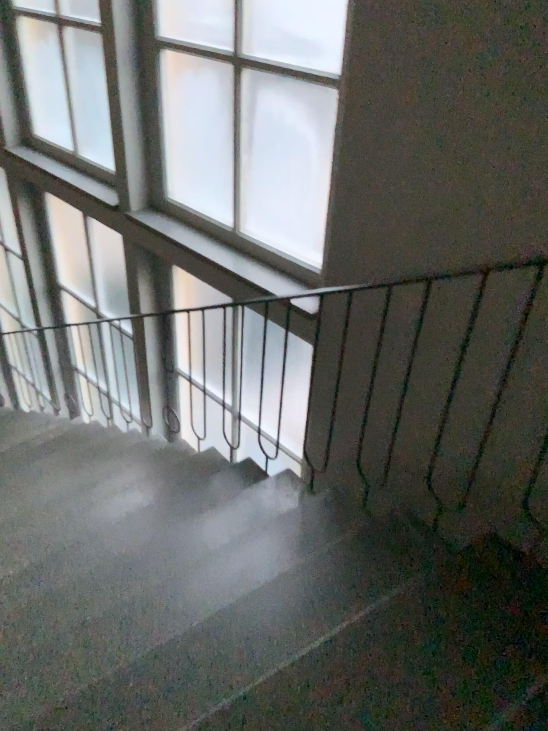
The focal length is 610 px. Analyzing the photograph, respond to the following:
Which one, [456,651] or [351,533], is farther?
[351,533]

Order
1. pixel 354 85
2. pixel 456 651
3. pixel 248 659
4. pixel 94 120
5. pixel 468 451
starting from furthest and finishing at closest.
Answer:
pixel 94 120 → pixel 468 451 → pixel 354 85 → pixel 248 659 → pixel 456 651

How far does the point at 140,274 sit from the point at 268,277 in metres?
1.26

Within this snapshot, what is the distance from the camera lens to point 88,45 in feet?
12.4

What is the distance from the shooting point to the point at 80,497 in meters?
3.06

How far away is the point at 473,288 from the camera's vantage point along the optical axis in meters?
2.14

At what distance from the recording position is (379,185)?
2178 mm

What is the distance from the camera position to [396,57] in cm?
194

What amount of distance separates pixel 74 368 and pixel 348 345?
2819mm

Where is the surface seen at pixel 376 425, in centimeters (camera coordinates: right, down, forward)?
(44, 29, 262)

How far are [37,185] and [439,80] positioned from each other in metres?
3.35

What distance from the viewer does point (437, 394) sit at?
2.35 metres

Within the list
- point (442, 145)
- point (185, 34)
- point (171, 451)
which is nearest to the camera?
point (442, 145)

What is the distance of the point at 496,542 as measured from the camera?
1.71 meters

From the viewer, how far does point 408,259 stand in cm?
221

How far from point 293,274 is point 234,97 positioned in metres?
0.88

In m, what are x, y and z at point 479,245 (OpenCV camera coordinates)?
(0.67, -0.36, 1.98)

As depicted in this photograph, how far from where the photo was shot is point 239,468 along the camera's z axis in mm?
2873

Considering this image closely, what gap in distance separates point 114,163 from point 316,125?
151 cm

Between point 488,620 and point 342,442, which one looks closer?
point 488,620

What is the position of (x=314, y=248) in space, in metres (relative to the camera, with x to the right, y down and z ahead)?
(0.19, -0.51, 2.84)

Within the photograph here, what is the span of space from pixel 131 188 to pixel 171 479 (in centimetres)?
171
